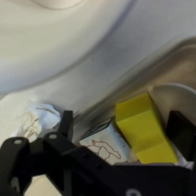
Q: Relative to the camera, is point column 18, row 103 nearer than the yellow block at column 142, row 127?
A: No
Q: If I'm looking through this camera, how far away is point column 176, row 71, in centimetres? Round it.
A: ~16 cm
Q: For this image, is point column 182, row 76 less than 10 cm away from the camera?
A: No
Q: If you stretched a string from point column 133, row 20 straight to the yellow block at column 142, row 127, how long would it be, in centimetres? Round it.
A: ~8 cm
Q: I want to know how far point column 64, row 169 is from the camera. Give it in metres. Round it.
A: ~0.10 m
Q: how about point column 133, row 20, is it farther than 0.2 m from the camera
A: No
